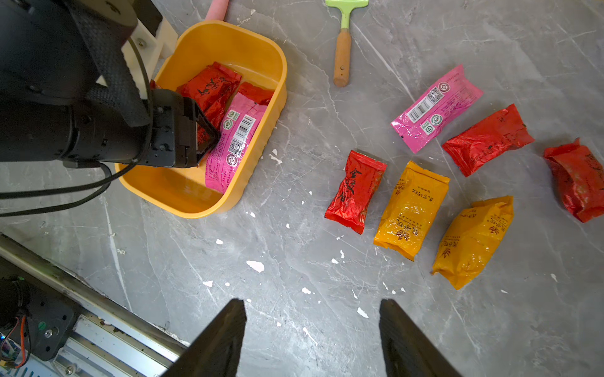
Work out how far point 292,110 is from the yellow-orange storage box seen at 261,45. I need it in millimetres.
91 millimetres
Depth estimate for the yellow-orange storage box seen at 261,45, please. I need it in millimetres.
296 millimetres
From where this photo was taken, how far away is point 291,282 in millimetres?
294 millimetres
